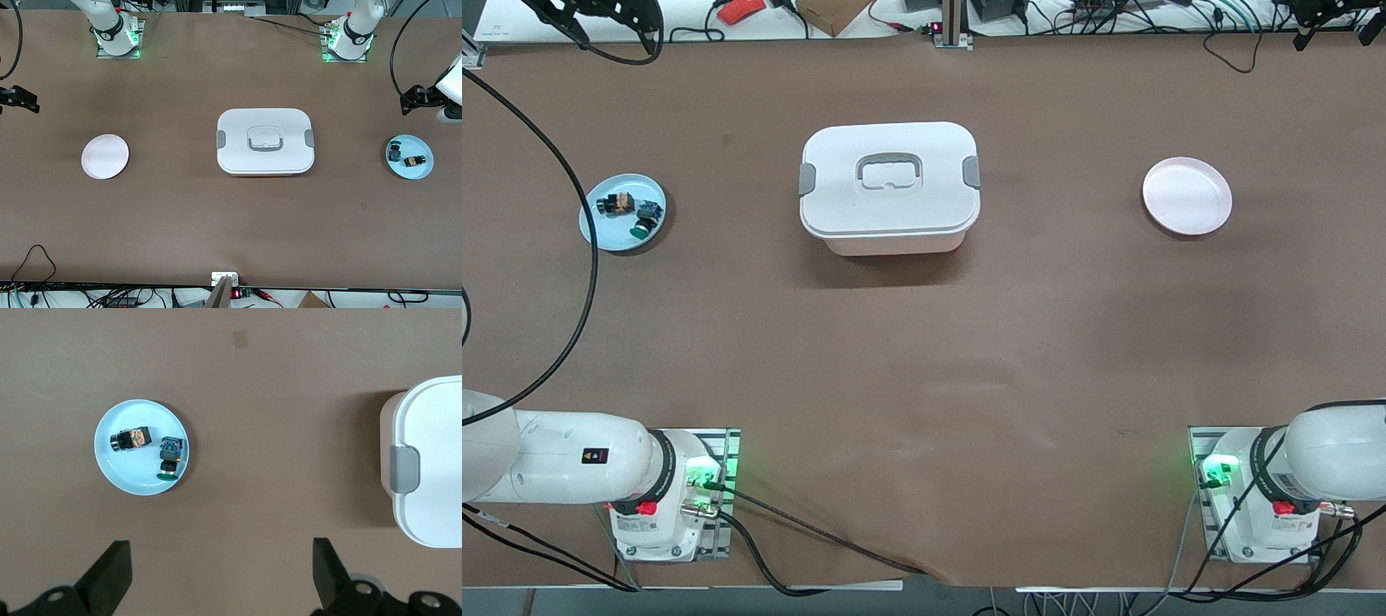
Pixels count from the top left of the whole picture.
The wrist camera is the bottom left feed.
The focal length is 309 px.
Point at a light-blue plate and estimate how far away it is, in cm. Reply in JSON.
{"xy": [121, 472], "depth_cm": 60.4}
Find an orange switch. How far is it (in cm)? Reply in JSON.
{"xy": [130, 439], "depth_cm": 57.0}
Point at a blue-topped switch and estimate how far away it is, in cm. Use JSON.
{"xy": [170, 455], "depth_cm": 56.5}
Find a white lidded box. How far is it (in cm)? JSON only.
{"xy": [455, 457], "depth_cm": 40.4}
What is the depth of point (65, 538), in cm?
63.7
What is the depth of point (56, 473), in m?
0.619
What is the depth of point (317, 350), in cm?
54.7
